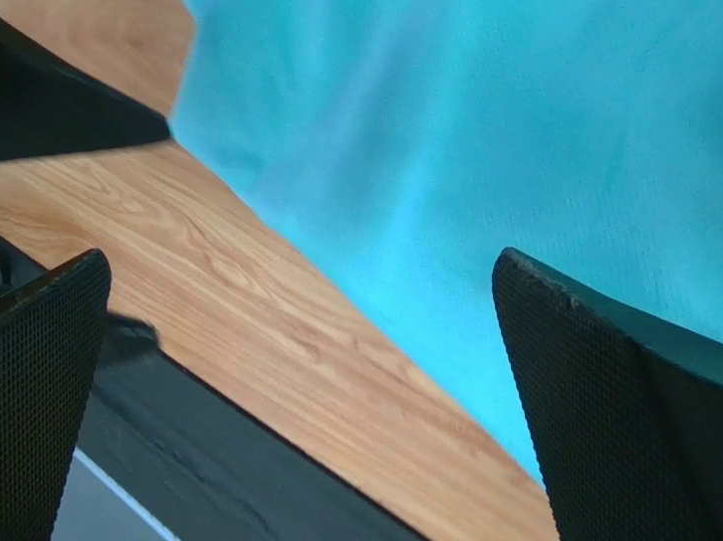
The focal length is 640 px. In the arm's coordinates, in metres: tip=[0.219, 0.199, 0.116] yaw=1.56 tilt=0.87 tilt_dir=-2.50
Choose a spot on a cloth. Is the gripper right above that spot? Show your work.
Cloth: pixel (575, 45)
Spot straight below the gripper: (474, 177)
Error right in the image ≈ 0.030 m
Error up in the image ≈ 0.046 m
Image right, in the arm's axes = (cos(yaw), sin(yaw)) = (cos(1.56), sin(1.56)) = (0.011, 1.000)
Image up, in the arm's axes = (-sin(yaw), cos(yaw)) = (-1.000, 0.011)
Move = error right × image right + error up × image up = 0.030 × (0.011, 1.000) + 0.046 × (-1.000, 0.011) = (-0.046, 0.031) m
New position = tip + move = (0.219, 0.199) + (-0.046, 0.031) = (0.173, 0.230) m
Distance to move = √((-0.046)² + 0.031²) = 0.055 m
Lined up (within 0.02 m)? 0.055 ≥ 0.02, so no
